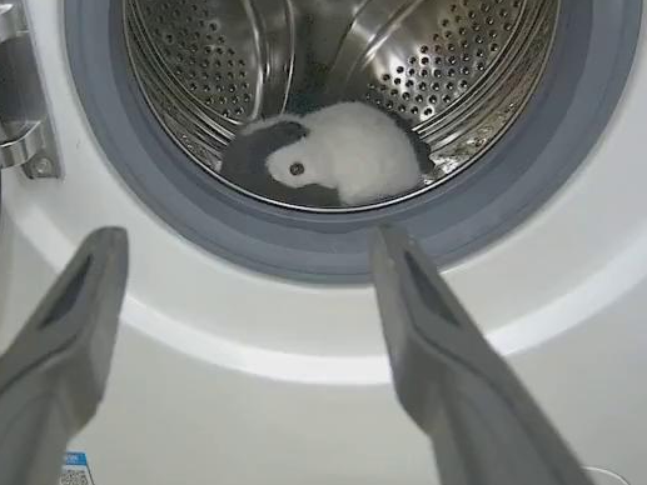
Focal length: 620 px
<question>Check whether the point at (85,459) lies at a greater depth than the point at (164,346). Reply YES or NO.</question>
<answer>YES</answer>
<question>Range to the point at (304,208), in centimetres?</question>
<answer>Around 50.5 centimeters.</answer>
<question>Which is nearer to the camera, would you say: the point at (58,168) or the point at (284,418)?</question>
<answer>The point at (58,168).</answer>
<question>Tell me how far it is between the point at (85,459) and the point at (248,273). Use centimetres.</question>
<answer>Somewhere around 24.6 centimeters.</answer>
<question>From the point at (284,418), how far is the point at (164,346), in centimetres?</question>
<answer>11.6 centimeters or so.</answer>
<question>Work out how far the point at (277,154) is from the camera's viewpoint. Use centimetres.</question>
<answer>It's 50.0 centimeters away.</answer>
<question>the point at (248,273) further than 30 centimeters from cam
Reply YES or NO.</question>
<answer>YES</answer>
